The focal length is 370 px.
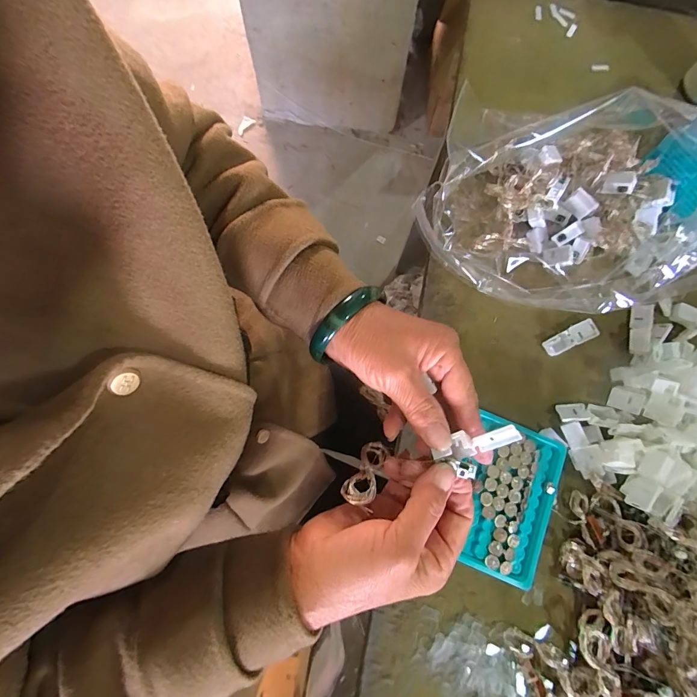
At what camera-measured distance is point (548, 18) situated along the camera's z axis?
19.09 inches

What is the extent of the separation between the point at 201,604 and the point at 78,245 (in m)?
0.21

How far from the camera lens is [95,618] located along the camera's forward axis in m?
0.23

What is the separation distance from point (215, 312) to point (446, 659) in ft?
1.13

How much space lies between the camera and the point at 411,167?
1.19 meters

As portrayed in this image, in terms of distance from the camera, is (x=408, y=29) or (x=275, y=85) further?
(x=275, y=85)

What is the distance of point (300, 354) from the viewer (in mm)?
500

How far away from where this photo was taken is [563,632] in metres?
0.33

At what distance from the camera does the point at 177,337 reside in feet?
0.71

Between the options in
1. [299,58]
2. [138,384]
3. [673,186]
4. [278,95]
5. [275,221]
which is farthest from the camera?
[278,95]

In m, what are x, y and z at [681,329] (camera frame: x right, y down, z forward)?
(0.354, -0.020, 0.397)

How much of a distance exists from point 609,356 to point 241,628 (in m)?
0.40

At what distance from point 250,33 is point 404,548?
1245 millimetres

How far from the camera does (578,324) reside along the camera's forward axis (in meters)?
0.38

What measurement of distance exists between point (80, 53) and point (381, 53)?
1.06 meters

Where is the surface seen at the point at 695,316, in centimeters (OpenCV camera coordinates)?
(36.3, -3.4, 39.0)

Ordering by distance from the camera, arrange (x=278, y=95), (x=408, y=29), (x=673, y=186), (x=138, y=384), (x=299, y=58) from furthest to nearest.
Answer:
1. (x=278, y=95)
2. (x=299, y=58)
3. (x=408, y=29)
4. (x=673, y=186)
5. (x=138, y=384)

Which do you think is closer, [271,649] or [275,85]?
[271,649]

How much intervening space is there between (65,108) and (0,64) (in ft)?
0.07

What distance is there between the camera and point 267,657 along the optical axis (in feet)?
0.70

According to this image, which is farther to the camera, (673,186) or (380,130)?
(380,130)

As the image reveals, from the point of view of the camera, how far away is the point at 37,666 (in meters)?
0.22

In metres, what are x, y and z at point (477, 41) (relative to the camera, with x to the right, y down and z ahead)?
(0.160, -0.381, 0.464)
